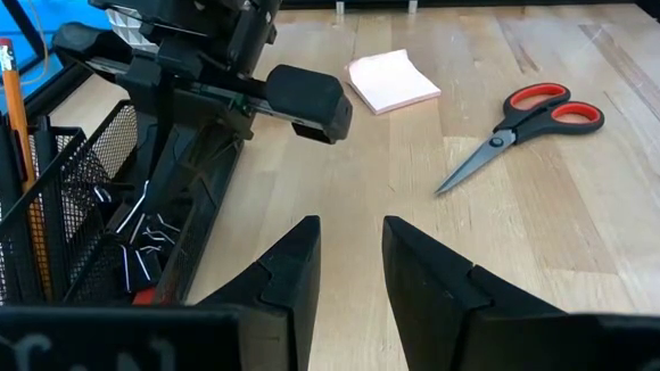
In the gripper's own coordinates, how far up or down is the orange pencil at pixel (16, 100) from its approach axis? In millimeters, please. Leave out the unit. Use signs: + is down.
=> -22
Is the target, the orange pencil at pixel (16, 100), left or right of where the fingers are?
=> left
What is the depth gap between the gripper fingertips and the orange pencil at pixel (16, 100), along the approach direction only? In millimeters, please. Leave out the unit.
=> 112
